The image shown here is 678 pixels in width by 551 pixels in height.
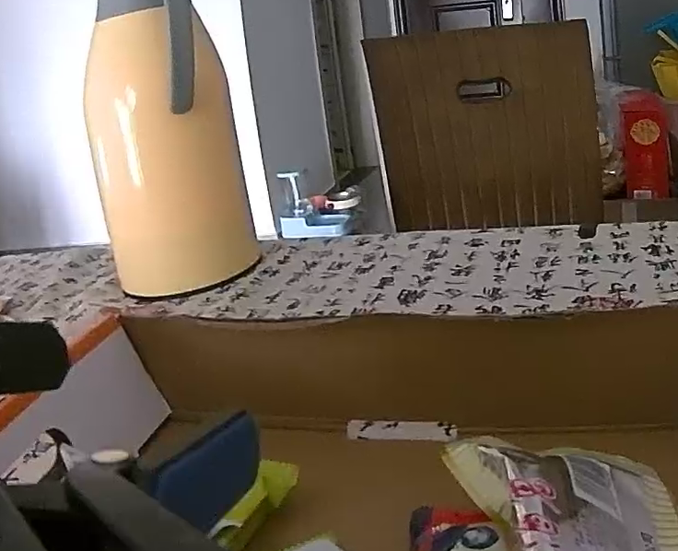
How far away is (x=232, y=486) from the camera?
0.407ft

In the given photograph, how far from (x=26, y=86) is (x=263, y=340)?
132.27 inches

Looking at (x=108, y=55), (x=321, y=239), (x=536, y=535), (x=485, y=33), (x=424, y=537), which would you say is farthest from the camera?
(x=485, y=33)

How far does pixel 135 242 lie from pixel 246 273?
4.19 inches

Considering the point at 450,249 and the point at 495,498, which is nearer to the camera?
the point at 495,498

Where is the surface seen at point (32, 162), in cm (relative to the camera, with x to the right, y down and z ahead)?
(-163.1, -56.1, 331.8)

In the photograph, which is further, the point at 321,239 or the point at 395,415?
the point at 321,239

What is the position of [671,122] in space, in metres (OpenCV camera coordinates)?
(1.014, -0.480, 1.910)

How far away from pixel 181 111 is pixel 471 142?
0.69 meters

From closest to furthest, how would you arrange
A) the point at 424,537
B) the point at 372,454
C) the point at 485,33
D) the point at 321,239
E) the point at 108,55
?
the point at 424,537 < the point at 372,454 < the point at 108,55 < the point at 321,239 < the point at 485,33

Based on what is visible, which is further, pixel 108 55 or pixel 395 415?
pixel 108 55

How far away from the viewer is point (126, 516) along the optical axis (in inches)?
3.06

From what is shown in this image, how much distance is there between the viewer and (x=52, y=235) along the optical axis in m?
3.46

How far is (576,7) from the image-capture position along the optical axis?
4240 mm

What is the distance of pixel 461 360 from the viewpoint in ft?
1.07

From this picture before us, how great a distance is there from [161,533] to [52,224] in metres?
3.69

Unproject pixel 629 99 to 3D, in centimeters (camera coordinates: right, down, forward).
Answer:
(80.1, -49.9, 175.5)

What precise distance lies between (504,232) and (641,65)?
2507mm

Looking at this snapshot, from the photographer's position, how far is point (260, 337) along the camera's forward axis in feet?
1.18

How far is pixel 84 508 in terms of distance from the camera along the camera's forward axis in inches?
3.20

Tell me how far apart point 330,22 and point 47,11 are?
5.108 feet

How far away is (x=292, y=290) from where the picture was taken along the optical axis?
22.51 inches

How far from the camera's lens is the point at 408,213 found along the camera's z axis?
1.17 metres
